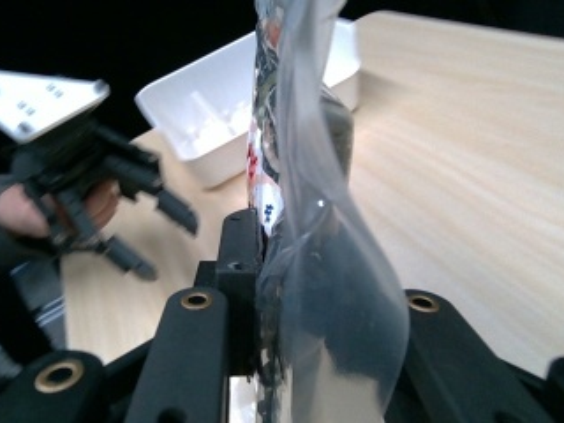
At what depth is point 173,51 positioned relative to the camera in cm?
98.4

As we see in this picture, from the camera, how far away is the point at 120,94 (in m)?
0.937

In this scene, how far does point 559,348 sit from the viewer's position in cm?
22.5

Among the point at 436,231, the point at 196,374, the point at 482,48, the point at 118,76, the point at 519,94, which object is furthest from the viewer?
the point at 118,76

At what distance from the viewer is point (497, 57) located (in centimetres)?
44.8

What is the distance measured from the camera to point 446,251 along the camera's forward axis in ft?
0.946

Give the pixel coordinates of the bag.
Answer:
(316, 219)

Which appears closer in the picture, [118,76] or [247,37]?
[247,37]

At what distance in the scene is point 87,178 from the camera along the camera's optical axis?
0.278 meters

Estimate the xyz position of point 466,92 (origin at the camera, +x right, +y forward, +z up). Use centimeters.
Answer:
(19.2, 41.8, 12.5)

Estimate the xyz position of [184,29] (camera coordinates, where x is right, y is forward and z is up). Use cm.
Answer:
(-25.5, 97.5, 47.6)

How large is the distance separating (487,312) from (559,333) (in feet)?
0.116

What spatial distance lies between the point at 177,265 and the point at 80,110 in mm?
161

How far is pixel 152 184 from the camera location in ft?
0.917

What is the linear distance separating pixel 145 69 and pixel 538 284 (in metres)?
0.961

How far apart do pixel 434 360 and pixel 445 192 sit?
0.955 ft

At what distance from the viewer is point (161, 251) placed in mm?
370
